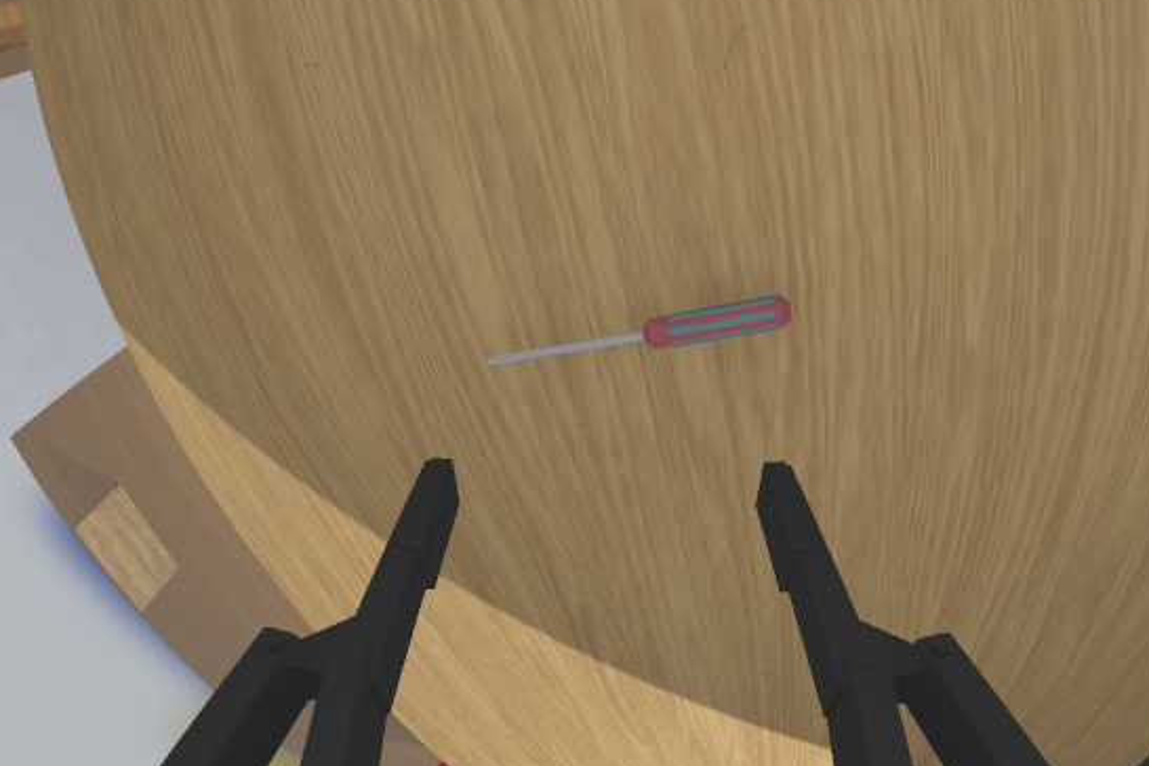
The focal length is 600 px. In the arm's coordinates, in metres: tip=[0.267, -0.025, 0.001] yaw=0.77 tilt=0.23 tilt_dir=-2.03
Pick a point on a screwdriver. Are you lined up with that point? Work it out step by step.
Screwdriver: at (684, 329)
Spot straight below the gripper: (657, 331)
Offset right in the picture ≈ 0.009 m
Offset up in the picture ≈ 0.002 m
Picture right, in the arm's axes = (cos(yaw), sin(yaw)) = (cos(0.77), sin(0.77)) = (0.718, 0.696)
Picture up, in the arm's axes = (-sin(yaw), cos(yaw)) = (-0.696, 0.718)
Move = offset right × picture right + offset up × picture up = 0.009 × (0.718, 0.696) + 0.002 × (-0.696, 0.718) = (0.005, 0.008) m
Target = tip + move = (0.267, -0.025) + (0.005, 0.008) = (0.272, -0.017) m
Length of the move = √(0.005² + 0.008²) = 0.009 m
Lined up (within 0.02 m)? 0.009 < 0.02, so yes
